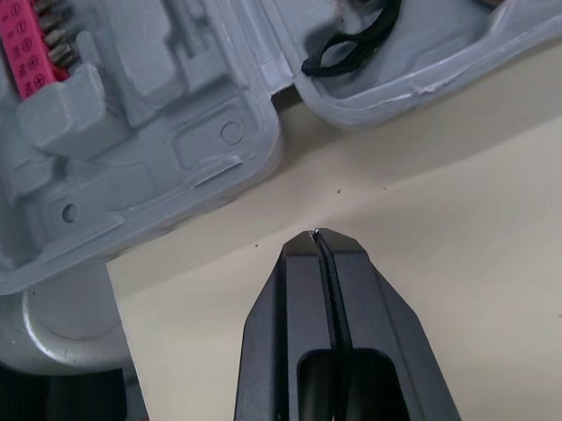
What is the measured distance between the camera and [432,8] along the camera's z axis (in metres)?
0.102

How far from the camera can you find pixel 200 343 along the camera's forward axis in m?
0.121

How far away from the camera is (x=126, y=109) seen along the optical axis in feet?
0.407

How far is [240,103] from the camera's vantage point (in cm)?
11.7

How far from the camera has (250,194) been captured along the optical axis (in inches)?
4.66

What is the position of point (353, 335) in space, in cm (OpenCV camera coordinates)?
(1.2, 2.1, 6.0)

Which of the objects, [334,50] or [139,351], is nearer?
[334,50]

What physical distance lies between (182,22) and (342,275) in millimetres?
100

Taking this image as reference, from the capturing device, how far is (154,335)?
0.127m

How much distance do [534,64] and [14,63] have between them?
0.173m

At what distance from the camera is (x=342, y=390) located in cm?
6.3

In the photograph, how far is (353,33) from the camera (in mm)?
105

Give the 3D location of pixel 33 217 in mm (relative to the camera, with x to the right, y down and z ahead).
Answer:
(-94, 3, 134)

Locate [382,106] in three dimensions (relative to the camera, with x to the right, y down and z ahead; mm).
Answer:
(27, -28, 94)

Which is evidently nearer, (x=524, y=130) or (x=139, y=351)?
(x=524, y=130)

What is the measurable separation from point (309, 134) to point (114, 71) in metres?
0.074

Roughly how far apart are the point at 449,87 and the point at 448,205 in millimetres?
33

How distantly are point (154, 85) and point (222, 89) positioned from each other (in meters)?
0.022

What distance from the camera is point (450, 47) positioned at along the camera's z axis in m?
0.098

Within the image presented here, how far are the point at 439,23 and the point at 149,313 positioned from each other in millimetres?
132

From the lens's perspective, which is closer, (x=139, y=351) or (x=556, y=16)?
(x=556, y=16)
